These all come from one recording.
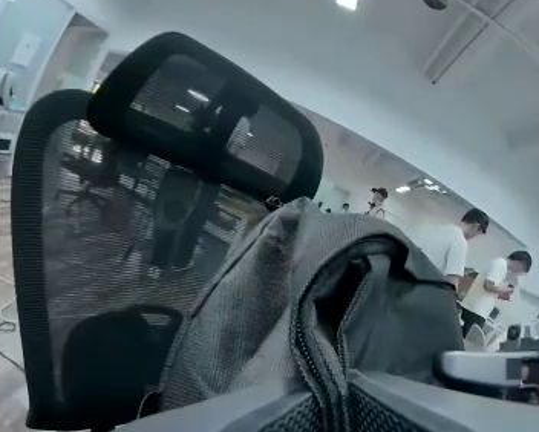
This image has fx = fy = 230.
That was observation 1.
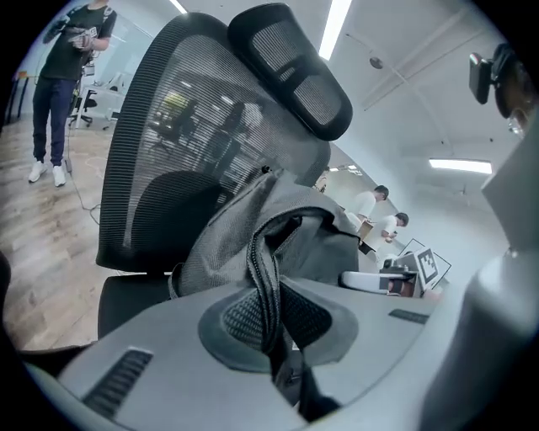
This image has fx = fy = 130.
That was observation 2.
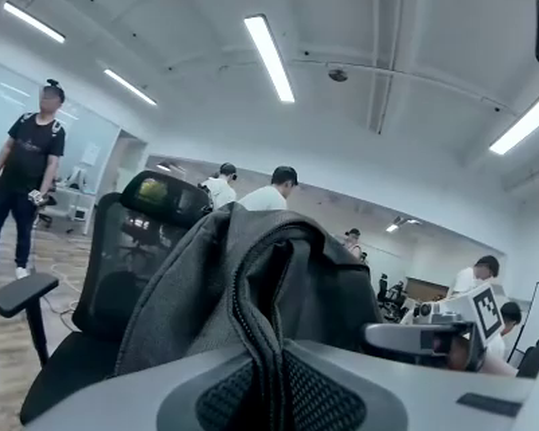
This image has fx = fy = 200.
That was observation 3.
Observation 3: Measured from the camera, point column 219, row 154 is 424 cm away.
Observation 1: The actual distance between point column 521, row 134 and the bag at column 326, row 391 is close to 437 cm.
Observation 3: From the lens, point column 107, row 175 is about 434 cm away.
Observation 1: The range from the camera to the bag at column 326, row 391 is 7 cm.
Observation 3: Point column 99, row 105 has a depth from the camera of 360 cm.
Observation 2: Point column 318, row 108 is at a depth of 25 cm.
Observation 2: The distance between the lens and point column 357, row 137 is 240 cm.
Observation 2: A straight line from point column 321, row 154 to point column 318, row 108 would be 13 cm long.
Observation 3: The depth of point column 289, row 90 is 239 cm.
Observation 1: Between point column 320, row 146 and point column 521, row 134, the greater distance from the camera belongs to point column 521, row 134.
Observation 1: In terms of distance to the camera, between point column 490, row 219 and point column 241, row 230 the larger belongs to point column 490, row 219.
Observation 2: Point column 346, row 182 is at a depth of 419 cm.
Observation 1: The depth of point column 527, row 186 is 230 cm.
